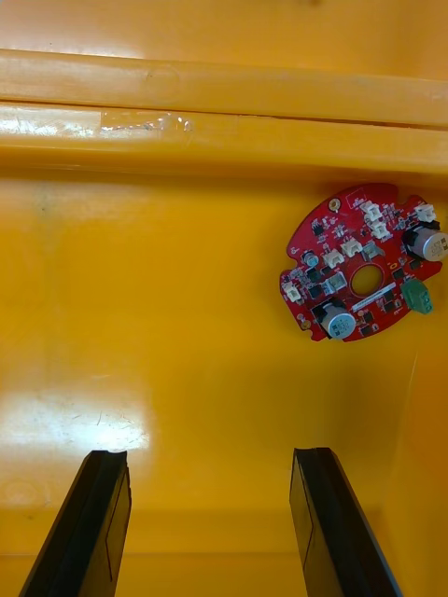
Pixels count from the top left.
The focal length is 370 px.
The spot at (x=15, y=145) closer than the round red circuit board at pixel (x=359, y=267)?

Yes.

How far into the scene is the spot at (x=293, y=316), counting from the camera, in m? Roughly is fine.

Around 0.22 m.

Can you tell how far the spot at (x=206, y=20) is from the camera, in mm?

Maybe 173 mm.

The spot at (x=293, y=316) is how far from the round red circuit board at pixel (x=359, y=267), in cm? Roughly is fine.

I get 5 cm.

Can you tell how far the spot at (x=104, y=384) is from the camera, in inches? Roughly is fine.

9 in or so.

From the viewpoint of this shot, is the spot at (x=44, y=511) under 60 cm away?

Yes.

